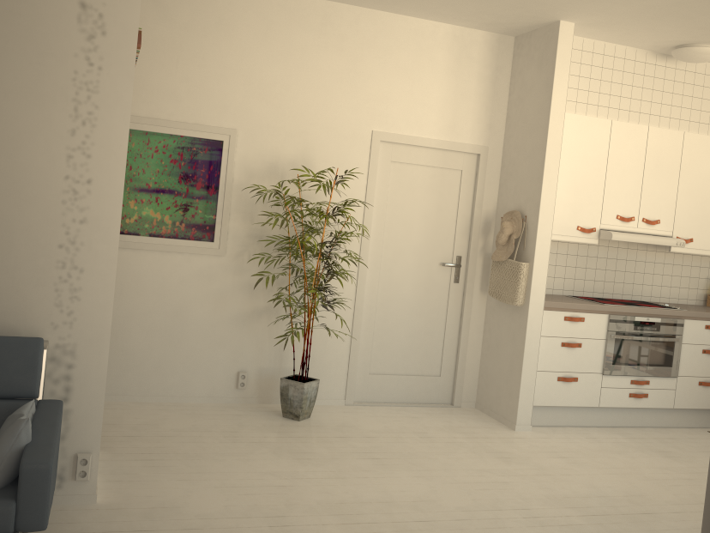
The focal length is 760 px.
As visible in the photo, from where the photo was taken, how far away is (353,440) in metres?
4.80

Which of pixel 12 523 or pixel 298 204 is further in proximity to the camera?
pixel 298 204

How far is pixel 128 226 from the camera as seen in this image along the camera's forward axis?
16.5 ft

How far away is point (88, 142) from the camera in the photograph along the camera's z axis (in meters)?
3.29

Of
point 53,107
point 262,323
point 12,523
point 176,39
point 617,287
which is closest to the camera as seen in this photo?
point 12,523

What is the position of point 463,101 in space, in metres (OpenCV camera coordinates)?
(0.82, -1.25, 5.74)

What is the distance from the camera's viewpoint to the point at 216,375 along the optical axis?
5337 millimetres

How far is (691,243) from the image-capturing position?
241 inches

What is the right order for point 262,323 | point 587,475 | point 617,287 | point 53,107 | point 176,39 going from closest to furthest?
point 53,107, point 587,475, point 176,39, point 262,323, point 617,287

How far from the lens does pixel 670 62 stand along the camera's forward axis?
19.4 ft

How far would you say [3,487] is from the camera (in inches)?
101

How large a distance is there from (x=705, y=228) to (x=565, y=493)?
2.98 m

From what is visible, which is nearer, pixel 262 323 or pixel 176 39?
pixel 176 39

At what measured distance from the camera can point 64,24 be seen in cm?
321

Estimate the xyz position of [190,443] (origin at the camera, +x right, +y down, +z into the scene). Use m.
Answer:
(-0.95, 1.02, 4.42)

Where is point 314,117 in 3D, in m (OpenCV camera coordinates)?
(-0.29, -1.06, 5.38)

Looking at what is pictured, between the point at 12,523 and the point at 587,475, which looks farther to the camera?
the point at 587,475

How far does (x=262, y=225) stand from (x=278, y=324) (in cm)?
74

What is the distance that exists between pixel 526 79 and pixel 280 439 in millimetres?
3138

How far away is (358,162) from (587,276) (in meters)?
2.18

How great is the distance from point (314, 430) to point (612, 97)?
3.34 metres

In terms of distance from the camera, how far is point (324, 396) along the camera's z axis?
5.61 meters

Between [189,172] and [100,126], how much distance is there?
1.83m
